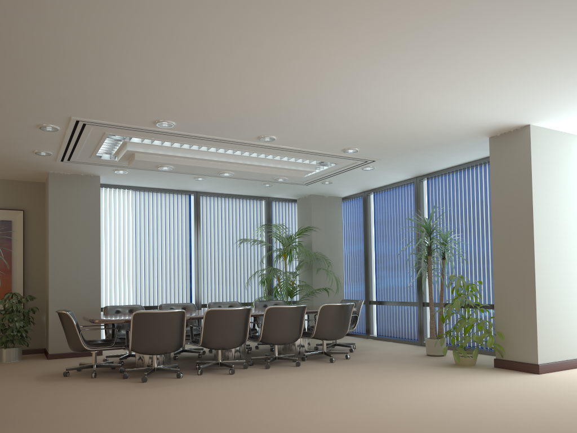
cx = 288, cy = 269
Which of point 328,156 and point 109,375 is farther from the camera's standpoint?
point 328,156

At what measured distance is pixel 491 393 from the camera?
4986mm

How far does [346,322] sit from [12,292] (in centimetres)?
576

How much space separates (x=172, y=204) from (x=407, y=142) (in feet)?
16.4

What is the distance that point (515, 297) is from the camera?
6258 millimetres

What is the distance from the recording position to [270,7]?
343cm

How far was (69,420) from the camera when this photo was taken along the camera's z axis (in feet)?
14.0

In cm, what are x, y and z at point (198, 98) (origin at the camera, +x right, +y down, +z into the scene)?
(-92, -174, 508)

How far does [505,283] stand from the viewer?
639 centimetres

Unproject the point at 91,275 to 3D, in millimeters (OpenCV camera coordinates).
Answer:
(-3304, 101, 8337)

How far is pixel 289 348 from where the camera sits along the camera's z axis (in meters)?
7.90

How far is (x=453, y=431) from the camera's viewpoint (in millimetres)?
3743

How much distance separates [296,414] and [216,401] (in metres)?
0.96

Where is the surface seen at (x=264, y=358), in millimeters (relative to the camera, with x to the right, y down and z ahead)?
(-339, 1257, 7028)

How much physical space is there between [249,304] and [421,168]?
444 cm

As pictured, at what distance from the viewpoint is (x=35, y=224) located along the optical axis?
28.9 feet

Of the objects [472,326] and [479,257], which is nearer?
[472,326]

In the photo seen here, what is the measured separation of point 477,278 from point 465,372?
2287 mm

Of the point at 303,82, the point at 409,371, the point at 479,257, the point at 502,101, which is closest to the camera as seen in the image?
the point at 303,82

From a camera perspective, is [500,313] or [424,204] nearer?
[500,313]

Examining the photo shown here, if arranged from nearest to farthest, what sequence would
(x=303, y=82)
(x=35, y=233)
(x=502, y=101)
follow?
1. (x=303, y=82)
2. (x=502, y=101)
3. (x=35, y=233)

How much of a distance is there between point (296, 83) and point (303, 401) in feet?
9.99

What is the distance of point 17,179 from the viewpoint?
8579 millimetres
